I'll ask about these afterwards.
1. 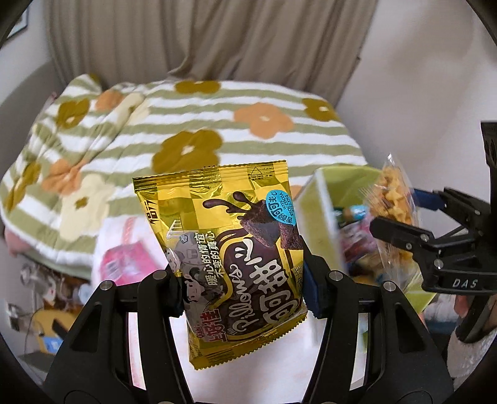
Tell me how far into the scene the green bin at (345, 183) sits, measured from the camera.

355 millimetres

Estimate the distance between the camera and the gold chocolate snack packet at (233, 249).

86 millimetres

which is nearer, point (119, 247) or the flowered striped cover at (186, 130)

point (119, 247)

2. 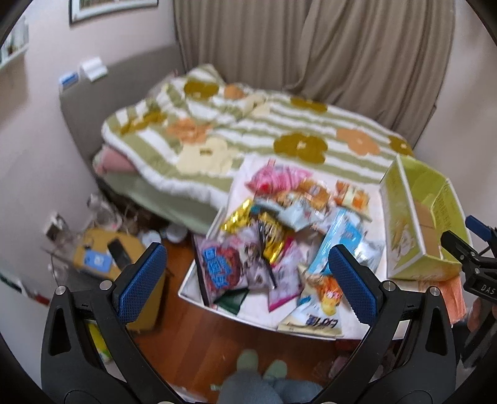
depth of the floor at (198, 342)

754 millimetres

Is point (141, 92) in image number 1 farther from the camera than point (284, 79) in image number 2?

no

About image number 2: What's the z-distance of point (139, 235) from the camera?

1080 millimetres

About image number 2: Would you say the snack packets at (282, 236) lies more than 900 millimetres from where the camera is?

no

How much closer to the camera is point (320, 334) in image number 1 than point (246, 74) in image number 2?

1092 millimetres

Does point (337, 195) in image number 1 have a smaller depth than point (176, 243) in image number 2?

yes

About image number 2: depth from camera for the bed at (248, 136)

958 millimetres

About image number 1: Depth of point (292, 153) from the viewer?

807 millimetres

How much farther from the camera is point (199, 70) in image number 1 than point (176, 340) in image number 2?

267 millimetres

